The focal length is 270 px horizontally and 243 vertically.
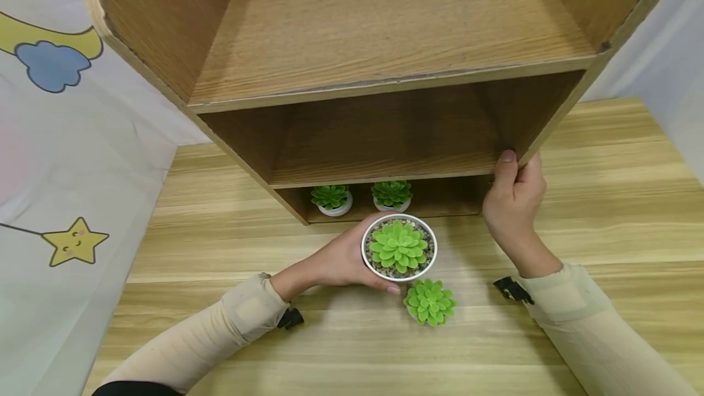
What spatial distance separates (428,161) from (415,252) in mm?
124

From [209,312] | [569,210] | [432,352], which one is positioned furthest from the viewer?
[569,210]

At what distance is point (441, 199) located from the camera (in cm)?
47.3

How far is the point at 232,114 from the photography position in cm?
27.5

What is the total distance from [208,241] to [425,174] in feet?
1.420

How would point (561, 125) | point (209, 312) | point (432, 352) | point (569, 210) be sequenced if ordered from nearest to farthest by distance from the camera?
point (209, 312)
point (432, 352)
point (569, 210)
point (561, 125)

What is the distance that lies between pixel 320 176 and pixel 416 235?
145mm

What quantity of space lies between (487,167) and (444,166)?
0.160 ft

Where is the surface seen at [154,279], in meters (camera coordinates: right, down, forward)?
(-0.371, 0.166, 0.494)

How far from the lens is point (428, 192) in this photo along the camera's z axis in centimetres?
47.7

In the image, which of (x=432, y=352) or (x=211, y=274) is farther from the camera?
(x=211, y=274)

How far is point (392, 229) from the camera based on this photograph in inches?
12.54

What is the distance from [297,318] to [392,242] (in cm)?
20.1

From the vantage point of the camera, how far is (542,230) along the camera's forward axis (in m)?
0.431

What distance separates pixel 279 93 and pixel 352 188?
287 mm

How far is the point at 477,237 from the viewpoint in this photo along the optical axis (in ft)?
1.467

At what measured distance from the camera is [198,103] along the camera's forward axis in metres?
0.218

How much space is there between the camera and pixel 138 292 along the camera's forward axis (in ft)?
1.603

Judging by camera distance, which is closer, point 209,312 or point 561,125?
point 209,312

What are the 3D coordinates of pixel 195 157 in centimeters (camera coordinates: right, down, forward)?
(-37.6, -10.4, 62.9)

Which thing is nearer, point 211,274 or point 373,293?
point 373,293

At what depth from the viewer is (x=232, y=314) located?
0.318 metres

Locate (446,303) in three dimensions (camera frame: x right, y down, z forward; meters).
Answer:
(0.115, 0.151, 0.345)
